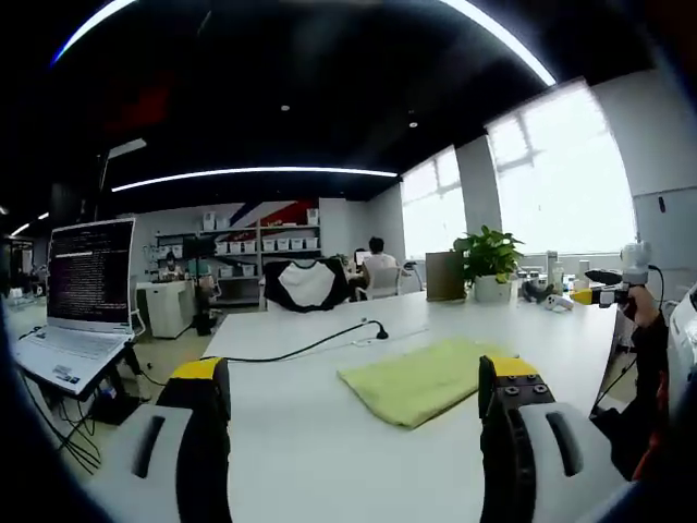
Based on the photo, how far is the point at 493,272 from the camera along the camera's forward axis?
37.74 inches

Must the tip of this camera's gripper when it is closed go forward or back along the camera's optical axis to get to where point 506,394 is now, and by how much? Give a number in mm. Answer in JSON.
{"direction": "back", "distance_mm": 62}

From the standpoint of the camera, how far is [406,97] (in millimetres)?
2148

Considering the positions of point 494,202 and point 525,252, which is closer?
point 525,252

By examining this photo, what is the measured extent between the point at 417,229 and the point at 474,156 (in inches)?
72.76

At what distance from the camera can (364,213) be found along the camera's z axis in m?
5.932

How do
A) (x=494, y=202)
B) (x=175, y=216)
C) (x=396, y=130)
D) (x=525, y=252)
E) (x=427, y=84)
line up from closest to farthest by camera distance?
1. (x=427, y=84)
2. (x=525, y=252)
3. (x=494, y=202)
4. (x=396, y=130)
5. (x=175, y=216)

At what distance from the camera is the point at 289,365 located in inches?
19.30

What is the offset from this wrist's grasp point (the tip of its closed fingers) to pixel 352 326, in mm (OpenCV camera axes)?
(-12, 196, 681)

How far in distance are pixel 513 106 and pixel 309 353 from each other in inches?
122.80

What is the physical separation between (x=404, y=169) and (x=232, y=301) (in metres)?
4.708

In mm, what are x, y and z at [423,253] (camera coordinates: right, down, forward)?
(1234, -91, 4108)

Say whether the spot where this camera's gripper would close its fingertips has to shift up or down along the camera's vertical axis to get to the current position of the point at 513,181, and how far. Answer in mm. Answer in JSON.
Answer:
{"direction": "up", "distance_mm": 983}

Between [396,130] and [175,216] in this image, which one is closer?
[396,130]

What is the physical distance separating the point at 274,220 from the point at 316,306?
4625mm

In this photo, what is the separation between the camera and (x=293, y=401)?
338mm

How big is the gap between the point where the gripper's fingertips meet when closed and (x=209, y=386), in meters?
0.080

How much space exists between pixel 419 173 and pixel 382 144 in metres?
1.059

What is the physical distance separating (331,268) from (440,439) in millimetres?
1155

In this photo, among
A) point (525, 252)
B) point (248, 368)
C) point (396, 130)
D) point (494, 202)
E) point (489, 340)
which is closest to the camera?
point (248, 368)

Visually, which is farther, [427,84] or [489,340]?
[427,84]

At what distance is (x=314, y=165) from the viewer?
3.798 meters

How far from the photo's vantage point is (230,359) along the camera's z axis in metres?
0.489

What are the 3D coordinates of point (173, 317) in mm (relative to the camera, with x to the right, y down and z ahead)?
(-2578, 838, 2381)

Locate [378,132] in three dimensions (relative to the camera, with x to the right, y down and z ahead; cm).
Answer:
(32.1, -182.7, 295.7)

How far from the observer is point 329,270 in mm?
1320

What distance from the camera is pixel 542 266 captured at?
6.223 feet
